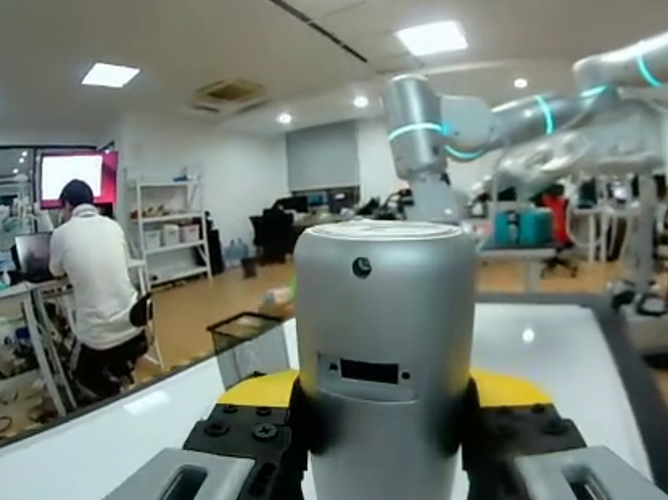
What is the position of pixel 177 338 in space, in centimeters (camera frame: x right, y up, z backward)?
(-134.6, -75.4, -262.7)

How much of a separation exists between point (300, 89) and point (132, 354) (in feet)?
12.964

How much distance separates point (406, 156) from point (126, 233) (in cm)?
485.1

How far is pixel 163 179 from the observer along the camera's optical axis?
4671mm

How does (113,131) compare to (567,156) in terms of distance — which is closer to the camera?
(567,156)

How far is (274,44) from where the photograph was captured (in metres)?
2.901

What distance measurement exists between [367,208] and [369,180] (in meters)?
0.476

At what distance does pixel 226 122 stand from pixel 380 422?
603.2cm

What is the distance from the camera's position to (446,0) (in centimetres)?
211.9

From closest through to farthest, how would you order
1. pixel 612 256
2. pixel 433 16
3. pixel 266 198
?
pixel 433 16, pixel 612 256, pixel 266 198

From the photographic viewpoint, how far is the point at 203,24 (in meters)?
2.355

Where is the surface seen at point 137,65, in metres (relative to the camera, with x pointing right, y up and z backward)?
(-2.216, 1.888, -2.832)

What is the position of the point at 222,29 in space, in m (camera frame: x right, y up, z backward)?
(-1.090, 1.927, -2.492)

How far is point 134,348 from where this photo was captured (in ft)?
4.680

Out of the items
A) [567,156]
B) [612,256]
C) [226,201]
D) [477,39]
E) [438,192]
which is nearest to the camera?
[438,192]

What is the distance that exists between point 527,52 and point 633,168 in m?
2.358

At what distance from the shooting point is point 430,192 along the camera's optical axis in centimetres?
55.1

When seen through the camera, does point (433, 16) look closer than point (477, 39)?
Yes

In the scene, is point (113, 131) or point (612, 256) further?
point (113, 131)

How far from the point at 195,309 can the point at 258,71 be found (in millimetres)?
2757

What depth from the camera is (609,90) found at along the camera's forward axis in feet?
1.644

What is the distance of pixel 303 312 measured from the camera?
0.086 metres

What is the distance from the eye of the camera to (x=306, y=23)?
2.546 m
